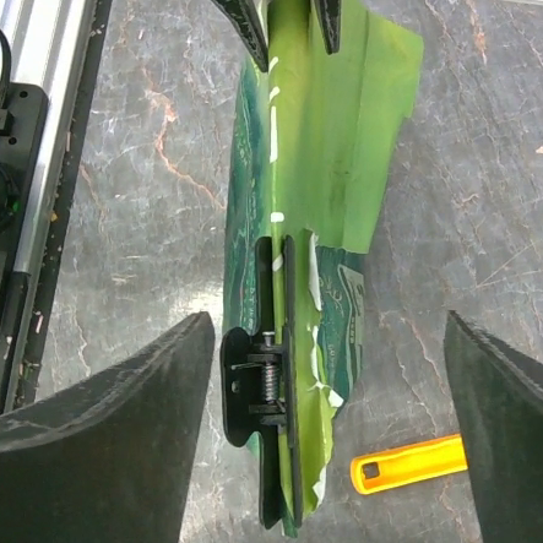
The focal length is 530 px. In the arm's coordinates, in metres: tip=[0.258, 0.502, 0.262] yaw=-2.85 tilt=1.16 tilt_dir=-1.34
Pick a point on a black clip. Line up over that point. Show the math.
Black clip: pixel (259, 372)
Where the gripper would land: (310, 348)
Offset right in the picture ≈ -0.019 m
Offset up in the picture ≈ -0.010 m
Picture right, in the arm's axes = (cos(yaw), sin(yaw)) = (cos(-2.85), sin(-2.85)) = (-0.958, -0.287)
Picture up, in the arm's axes = (-sin(yaw), cos(yaw)) = (0.287, -0.958)
Move = offset right × picture right + offset up × picture up = -0.019 × (-0.958, -0.287) + (-0.010) × (0.287, -0.958) = (0.015, 0.015) m
Goal = tip + move = (0.258, 0.502) + (0.015, 0.015) = (0.273, 0.517) m
Length of the move = √(0.015² + 0.015²) = 0.021 m
Lined up already (within 0.02 m)? 0.021 ≥ 0.02, so no
